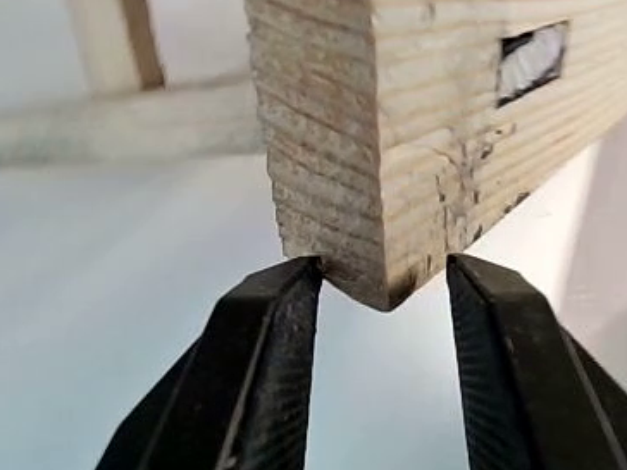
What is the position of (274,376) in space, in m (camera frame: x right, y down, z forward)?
(-0.005, 0.018, 0.069)

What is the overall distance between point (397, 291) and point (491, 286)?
0.082 ft

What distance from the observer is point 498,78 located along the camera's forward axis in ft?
0.323

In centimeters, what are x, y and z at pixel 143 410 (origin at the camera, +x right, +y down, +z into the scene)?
(-2.0, 2.1, 6.5)

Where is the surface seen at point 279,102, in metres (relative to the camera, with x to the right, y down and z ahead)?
(-0.005, -0.022, 0.088)

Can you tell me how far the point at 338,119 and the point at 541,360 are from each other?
0.153ft

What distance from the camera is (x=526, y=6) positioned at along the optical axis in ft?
0.317

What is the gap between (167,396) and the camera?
2.56 inches

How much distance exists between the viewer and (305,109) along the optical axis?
0.086m

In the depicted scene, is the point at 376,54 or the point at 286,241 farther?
the point at 286,241

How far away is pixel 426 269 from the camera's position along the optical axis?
4.01 inches

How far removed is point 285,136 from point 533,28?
0.056 m

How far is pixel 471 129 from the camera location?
3.85 inches

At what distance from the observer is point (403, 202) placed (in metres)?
0.090

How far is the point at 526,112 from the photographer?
11.1cm

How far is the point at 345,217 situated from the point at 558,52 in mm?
66

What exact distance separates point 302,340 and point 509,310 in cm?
3.4

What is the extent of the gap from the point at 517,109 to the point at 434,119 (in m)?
0.030

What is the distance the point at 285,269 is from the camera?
90 mm
